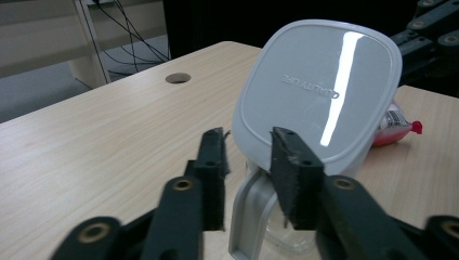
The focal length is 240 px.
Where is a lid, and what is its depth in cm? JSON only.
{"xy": [319, 89], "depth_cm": 13.4}
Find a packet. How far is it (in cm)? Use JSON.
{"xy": [394, 128], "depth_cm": 27.3}
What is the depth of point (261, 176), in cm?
13.8
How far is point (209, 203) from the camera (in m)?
0.08
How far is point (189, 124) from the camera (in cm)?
33.5
